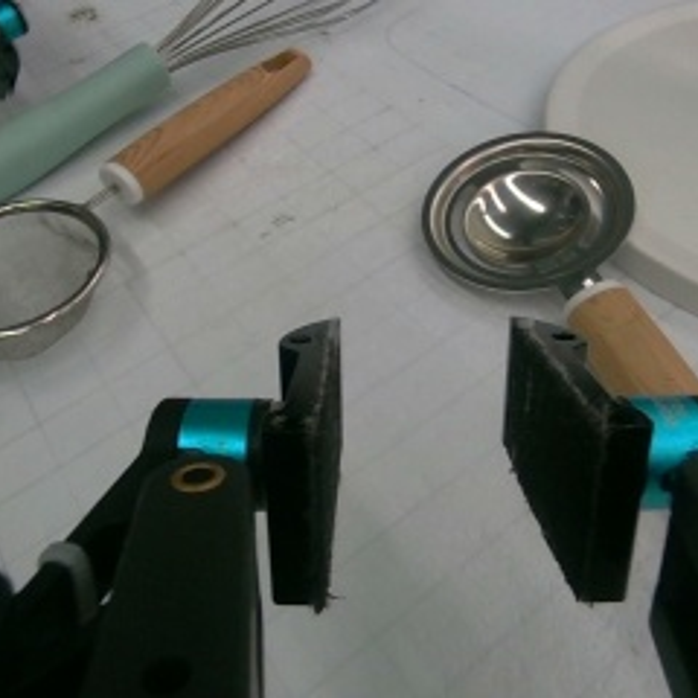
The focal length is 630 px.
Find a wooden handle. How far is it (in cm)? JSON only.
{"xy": [173, 146], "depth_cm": 25.1}
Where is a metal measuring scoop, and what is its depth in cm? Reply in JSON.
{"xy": [530, 202], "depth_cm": 22.6}
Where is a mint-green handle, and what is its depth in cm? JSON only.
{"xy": [18, 152], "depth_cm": 27.0}
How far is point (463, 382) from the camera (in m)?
0.199
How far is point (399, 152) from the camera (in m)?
0.270
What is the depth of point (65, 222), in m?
0.236
